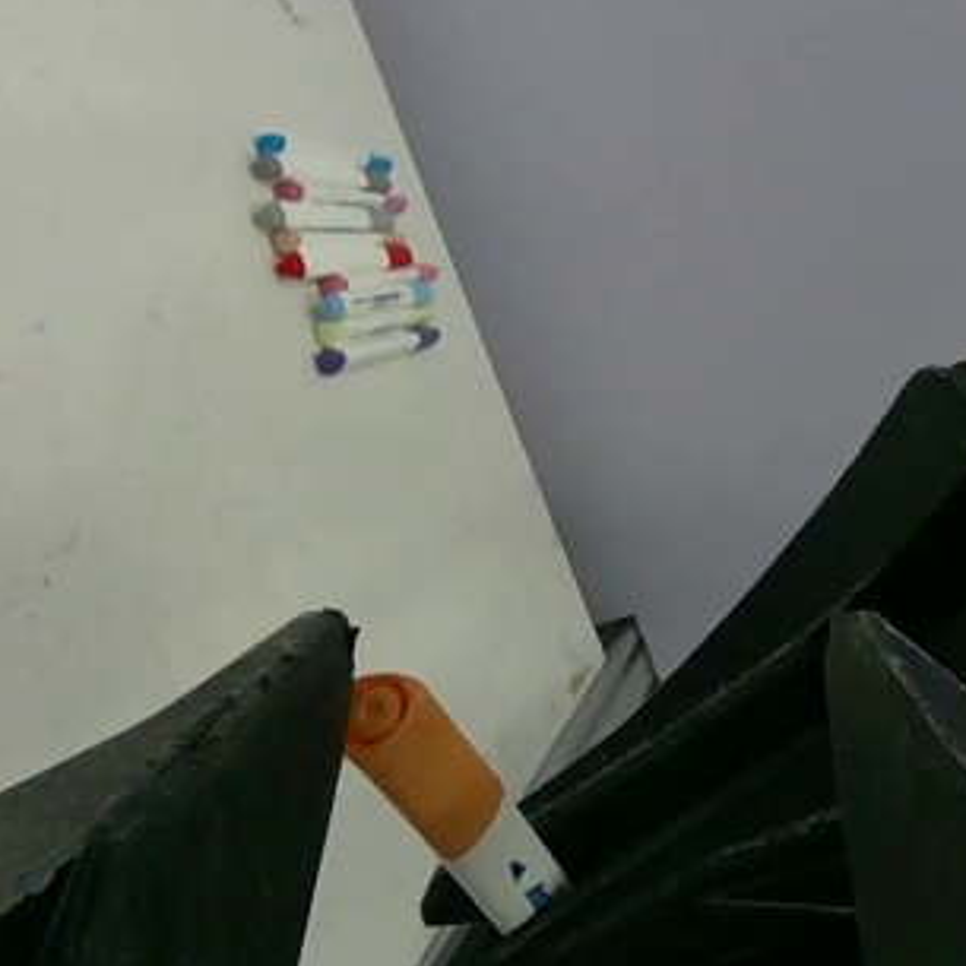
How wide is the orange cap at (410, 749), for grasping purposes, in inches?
0.4 in
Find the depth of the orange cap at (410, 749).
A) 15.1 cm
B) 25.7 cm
A
